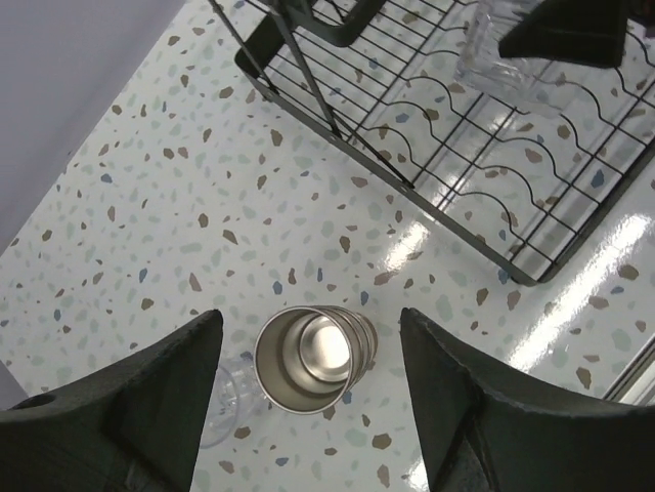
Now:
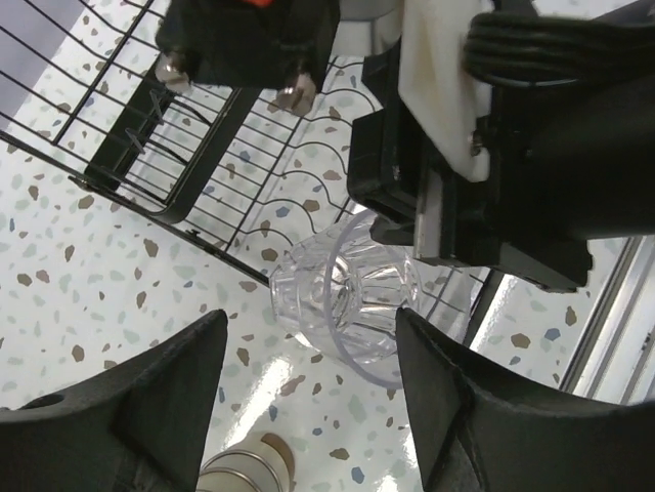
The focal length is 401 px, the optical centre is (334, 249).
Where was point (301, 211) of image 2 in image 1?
[421, 118]
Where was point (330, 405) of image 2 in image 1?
[419, 300]
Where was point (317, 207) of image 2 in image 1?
[437, 117]
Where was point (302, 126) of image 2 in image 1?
[436, 35]
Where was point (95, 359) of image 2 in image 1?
[216, 227]
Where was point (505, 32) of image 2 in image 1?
moved
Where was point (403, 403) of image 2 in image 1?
[491, 310]
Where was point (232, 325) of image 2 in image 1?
[339, 215]
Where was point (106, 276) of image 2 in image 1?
[235, 158]
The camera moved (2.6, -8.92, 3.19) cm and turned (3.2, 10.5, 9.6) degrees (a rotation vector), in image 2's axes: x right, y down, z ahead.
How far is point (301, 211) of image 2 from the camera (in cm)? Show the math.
Match in image 1: (421, 118)
Lens distortion: small
Without the rotation = (421, 118) rotated by (-3.2, -10.5, -9.6) degrees = (325, 138)
Parallax in y = 138 - 211 = -73 px
Pixels from centre = 138 - 249 = -111 px
Depth = (focal length * move down - pixels from centre * move ahead) / parallax = (401 * (-8.92) - (-111) * 3.19) / (-73) = (-3576.92 - (-354.09)) / (-73) = -3222.83 / (-73) = 44.1 cm
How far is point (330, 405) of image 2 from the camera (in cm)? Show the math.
Match in image 1: (419, 300)
Lens distortion: small
Without the rotation = (419, 300) rotated by (-3.2, -10.5, -9.6) degrees = (354, 313)
Parallax in y = 313 - 405 = -92 px
Pixels from centre = 313 - 249 = 64 px
Depth = (focal length * move down - pixels from centre * move ahead) / parallax = (401 * (-8.92) - 64 * 3.19) / (-92) = (-3576.92 - 204.16) / (-92) = -3781.08 / (-92) = 41.1 cm
